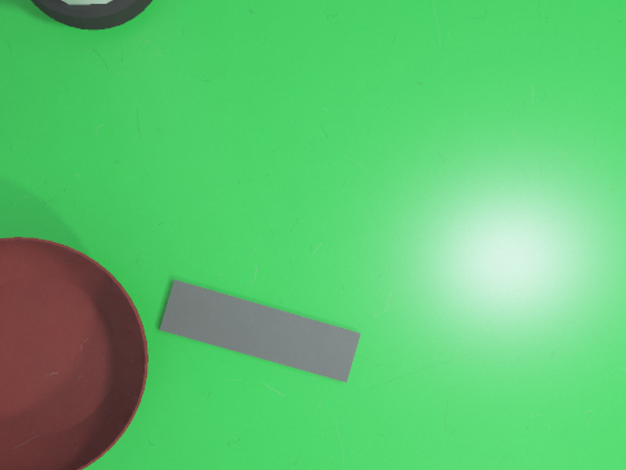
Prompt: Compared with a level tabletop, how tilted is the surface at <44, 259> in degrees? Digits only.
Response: 45

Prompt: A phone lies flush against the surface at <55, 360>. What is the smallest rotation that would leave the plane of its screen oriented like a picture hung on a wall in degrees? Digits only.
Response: 90

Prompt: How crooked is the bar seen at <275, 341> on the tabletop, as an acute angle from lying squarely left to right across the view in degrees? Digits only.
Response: 16

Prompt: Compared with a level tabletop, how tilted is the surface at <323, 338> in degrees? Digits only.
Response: 0

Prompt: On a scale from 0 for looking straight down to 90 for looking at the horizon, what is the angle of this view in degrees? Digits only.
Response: 10

